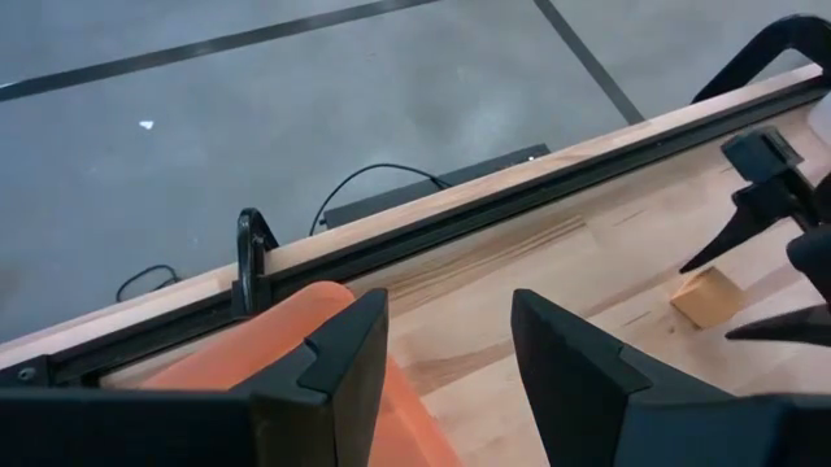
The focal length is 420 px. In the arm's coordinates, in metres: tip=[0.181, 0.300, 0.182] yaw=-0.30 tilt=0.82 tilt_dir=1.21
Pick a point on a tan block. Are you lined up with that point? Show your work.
Tan block: pixel (708, 299)
Where the gripper would land if it went straight down: (417, 391)
Gap right in the image ≈ 0.211 m
Gap up in the image ≈ 0.065 m
Image right, in the arm's axes = (cos(yaw), sin(yaw)) = (cos(-0.30), sin(-0.30)) = (0.955, -0.296)
Image up, in the arm's axes = (-sin(yaw), cos(yaw)) = (0.296, 0.955)
Move = gap right * image right + gap up * image up = 0.211 * (0.955, -0.296) + 0.065 * (0.296, 0.955) = (0.221, 0.000) m
Goal = tip + move = (0.181, 0.300) + (0.221, 0.000) = (0.402, 0.300) m
Length of the move = sqrt(0.221^2 + 0.000^2) = 0.221 m
Lined up (within 0.02 m)? 0.221 >= 0.02, so no
